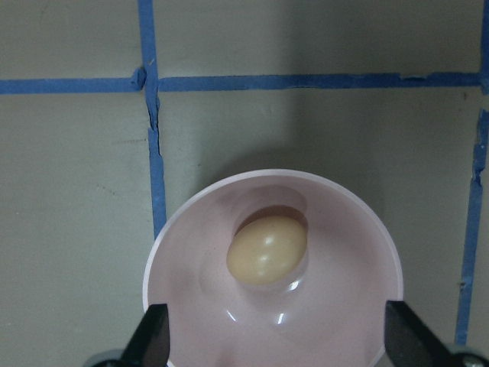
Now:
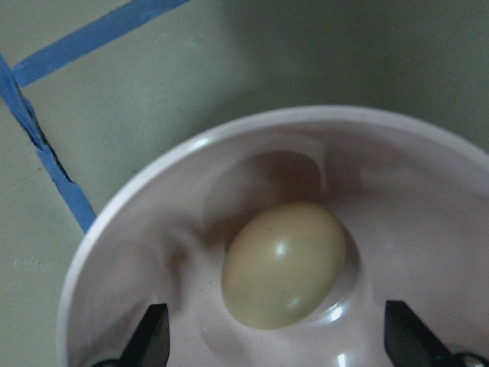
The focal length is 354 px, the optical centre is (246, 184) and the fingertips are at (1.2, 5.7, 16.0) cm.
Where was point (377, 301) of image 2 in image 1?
[312, 289]
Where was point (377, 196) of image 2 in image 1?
[330, 231]
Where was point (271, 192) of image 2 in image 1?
[278, 207]
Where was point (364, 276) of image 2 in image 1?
[308, 272]
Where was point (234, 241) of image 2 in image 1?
[247, 225]
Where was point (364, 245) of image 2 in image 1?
[315, 256]
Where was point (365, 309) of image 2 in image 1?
[304, 291]
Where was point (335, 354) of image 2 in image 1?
[276, 311]
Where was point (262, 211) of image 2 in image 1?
[269, 215]
